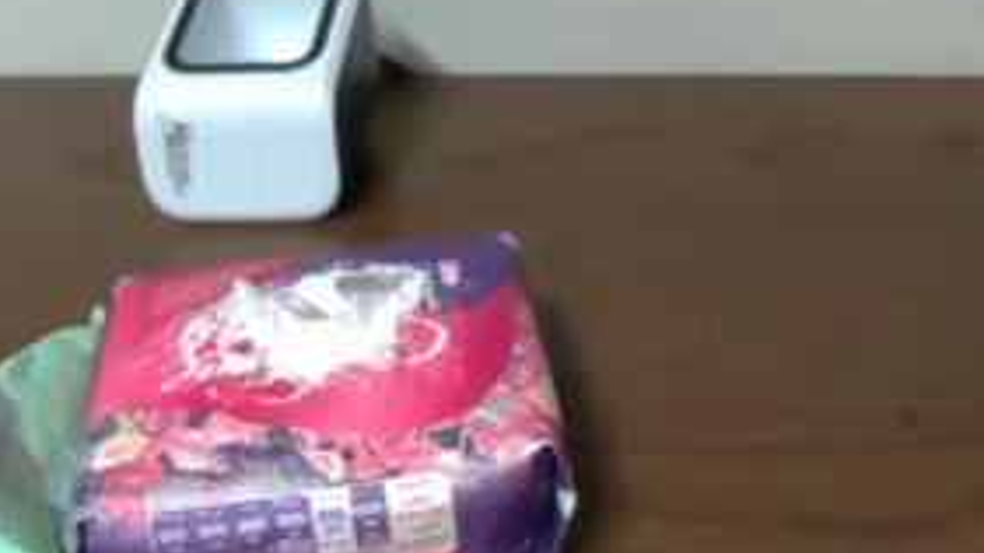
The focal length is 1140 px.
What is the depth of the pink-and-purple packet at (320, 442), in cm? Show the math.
Physical size ≈ 12.0 cm
Opposite edges: (81, 478), (556, 407)
Size in the image = sqrt((556 - 81)^2 + (478 - 407)^2) = 480 px
Distance from the camera = focal length * physical size / size in the image = 1140 * 12.0 / 480 = 28.5 cm
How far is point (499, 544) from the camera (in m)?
0.295
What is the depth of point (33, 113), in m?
0.611
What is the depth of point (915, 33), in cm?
58.0
